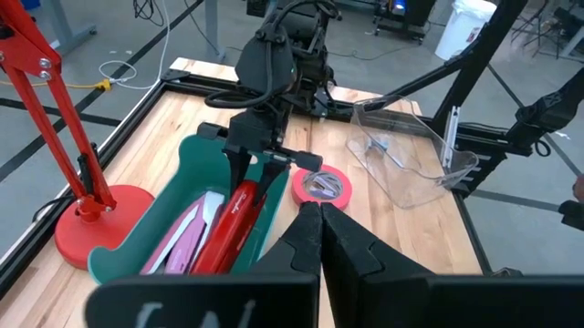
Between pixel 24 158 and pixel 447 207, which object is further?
pixel 24 158

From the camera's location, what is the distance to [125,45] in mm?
2631

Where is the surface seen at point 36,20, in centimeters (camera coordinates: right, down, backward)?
(-223.6, -127.2, -254.3)

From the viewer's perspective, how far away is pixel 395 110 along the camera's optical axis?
2.484 feet

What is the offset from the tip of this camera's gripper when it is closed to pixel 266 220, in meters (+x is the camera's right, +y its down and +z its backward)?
(-0.056, 0.071, -0.381)

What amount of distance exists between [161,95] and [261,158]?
0.460 meters

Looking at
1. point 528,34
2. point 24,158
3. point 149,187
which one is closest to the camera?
point 149,187

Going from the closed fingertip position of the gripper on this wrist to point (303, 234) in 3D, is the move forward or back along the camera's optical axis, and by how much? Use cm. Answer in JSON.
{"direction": "back", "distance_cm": 3.1}

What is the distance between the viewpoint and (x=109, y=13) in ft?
9.896

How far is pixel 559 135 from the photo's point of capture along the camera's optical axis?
2768 millimetres

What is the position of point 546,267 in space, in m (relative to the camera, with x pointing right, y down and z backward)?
(1.396, 0.559, -1.621)

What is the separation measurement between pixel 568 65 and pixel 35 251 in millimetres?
5829

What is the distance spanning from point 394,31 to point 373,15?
52.4 centimetres

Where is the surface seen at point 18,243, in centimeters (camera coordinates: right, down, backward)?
(-39.3, 11.0, -41.7)

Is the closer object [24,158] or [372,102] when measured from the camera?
[372,102]

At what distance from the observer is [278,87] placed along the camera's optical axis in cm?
33.7

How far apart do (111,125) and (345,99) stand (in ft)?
5.476

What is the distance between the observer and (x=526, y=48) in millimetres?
4344

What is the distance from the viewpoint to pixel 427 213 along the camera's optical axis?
0.609 metres

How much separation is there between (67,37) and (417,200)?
3.013 m

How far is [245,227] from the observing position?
435 mm

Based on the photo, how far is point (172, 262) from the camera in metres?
0.417

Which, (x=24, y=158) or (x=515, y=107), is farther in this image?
(x=515, y=107)

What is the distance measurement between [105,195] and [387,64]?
3335 millimetres

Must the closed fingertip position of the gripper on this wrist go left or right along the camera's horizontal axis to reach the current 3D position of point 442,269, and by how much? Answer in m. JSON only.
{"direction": "right", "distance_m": 0.251}

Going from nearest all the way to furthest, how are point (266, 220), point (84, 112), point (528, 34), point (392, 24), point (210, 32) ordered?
point (266, 220) < point (84, 112) < point (210, 32) < point (392, 24) < point (528, 34)

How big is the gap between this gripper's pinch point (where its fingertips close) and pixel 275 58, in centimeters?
26.6
